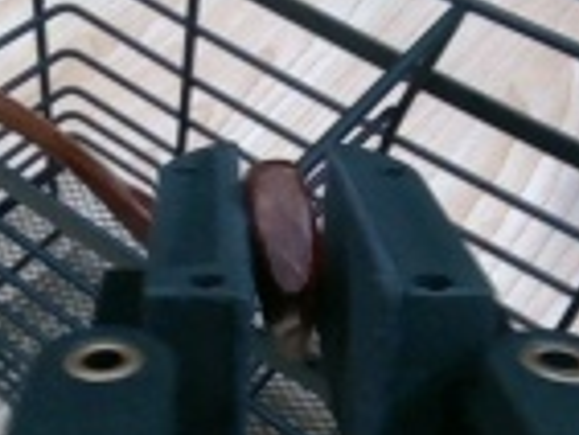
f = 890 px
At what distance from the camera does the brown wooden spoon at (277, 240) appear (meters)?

The depth is 0.095 meters.

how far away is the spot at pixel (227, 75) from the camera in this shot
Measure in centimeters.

38.1 centimeters from the camera.

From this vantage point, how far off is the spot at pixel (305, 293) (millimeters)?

The spot at pixel (305, 293) sits about 96 millimeters away.

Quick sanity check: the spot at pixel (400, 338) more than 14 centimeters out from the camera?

Nope.

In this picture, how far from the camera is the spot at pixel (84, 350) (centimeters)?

Estimated at 7.1 centimeters.

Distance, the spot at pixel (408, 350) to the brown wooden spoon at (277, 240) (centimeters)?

Estimated: 2.2 centimeters.

